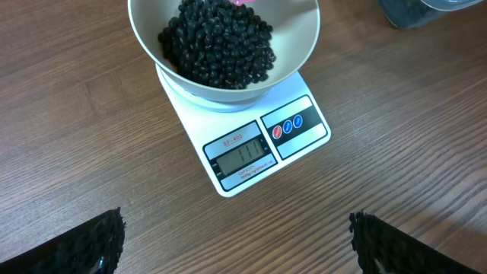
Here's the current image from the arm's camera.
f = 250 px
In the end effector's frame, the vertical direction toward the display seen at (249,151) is down.
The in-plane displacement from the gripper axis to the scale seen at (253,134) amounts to 0.4 inches right and 1.8 inches down.
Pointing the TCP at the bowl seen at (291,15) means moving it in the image up.
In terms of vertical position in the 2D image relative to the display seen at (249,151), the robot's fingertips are further down.
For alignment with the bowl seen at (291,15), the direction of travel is right.
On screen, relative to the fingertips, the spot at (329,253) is lower.
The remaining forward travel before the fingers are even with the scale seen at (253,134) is 7.1 inches.
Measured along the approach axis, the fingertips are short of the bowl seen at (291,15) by 8.8 inches.
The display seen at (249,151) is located 7.1 inches from the end effector's fingertips.
